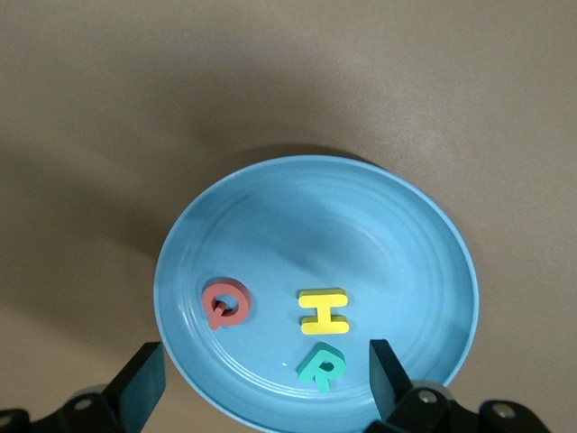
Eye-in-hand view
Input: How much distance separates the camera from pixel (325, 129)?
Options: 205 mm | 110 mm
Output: 205 mm
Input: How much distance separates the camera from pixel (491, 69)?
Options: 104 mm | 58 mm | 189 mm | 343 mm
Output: 189 mm
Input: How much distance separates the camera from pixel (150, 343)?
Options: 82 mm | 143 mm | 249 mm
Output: 143 mm
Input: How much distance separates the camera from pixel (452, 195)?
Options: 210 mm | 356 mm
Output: 210 mm
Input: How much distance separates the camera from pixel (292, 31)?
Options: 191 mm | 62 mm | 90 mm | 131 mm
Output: 191 mm
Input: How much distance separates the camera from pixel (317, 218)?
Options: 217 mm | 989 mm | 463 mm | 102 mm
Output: 217 mm
